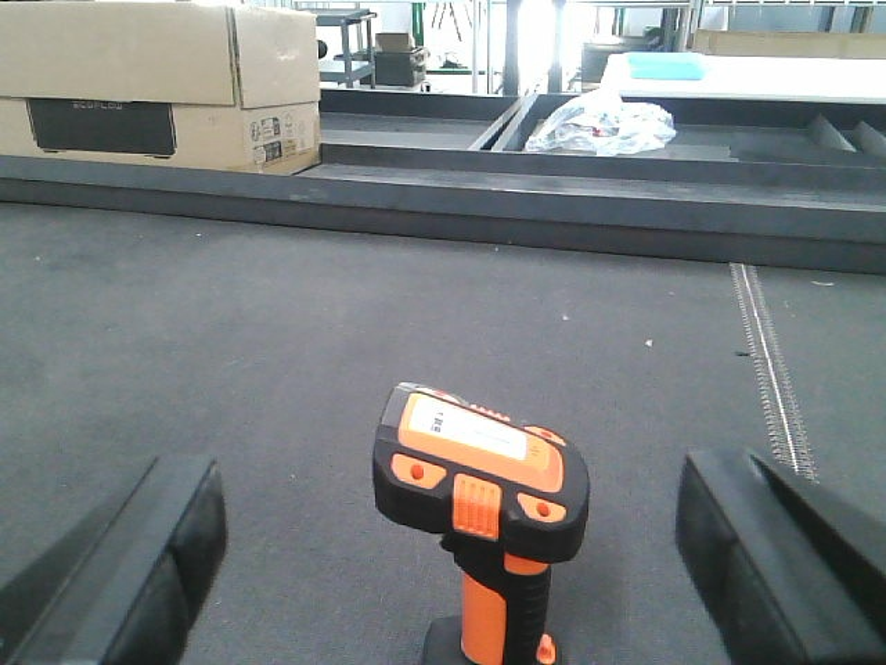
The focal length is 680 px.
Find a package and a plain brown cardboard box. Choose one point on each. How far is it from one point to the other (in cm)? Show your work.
Package: pixel (595, 123), depth ≈ 160.2 cm
Plain brown cardboard box: pixel (236, 75), depth ≈ 97.3 cm
Gap in the image plane ≈ 65.7 cm
Depth gap = 160.2 - 97.3 = 62.9 cm
Distance = √(gap in the image plane² + depth gap²) = √(65.7² + 62.9²) = 91.0 cm
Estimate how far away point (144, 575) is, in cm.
8.1
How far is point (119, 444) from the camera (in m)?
0.598
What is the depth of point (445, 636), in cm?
40.0
